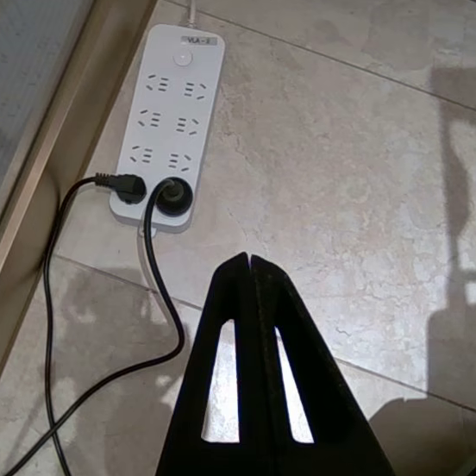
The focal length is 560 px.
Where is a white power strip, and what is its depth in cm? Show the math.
Pixel: (184, 50)
Edge pixels: (128, 118), (206, 136)
Apparent span = sqrt((206 - 128)^2 + (136 - 118)^2) = 80 px
True span ≈ 8.7 cm
Depth = focal length * true span / apparent span = 560 * 8.7 / 80 = 60.9 cm
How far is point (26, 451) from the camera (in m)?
0.590
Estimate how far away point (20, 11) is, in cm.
41.4
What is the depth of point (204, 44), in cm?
61.6
